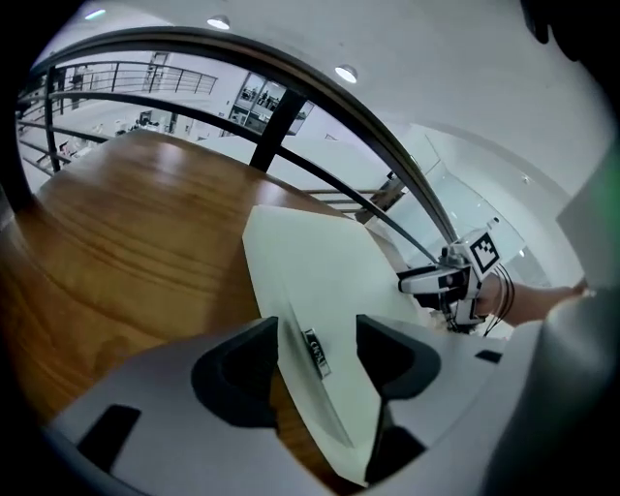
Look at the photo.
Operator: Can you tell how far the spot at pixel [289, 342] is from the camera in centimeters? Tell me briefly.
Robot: Approximately 10.5cm.
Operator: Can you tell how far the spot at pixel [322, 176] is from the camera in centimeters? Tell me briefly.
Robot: Approximately 45.4cm.
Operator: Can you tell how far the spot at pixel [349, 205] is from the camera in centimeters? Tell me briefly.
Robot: Approximately 227.7cm.
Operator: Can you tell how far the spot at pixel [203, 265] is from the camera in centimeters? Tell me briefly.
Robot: Approximately 14.3cm.
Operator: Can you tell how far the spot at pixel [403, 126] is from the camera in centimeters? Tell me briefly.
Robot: Approximately 228.5cm.
